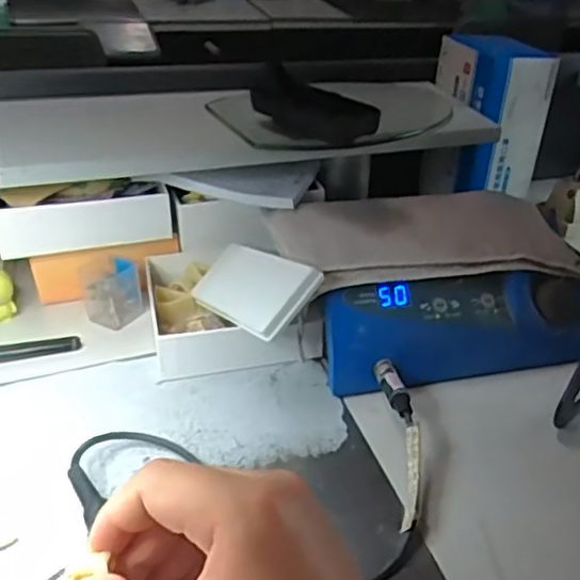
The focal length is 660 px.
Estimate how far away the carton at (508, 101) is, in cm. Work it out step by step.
Edge pixels: (497, 35), (498, 191)
Real size: about 16.7 cm
Apparent size = sqrt((498 - 497)^2 + (191 - 35)^2) = 156 px
Distance = focal length * real size / apparent size = 660 * 16.7 / 156 = 70.7 cm
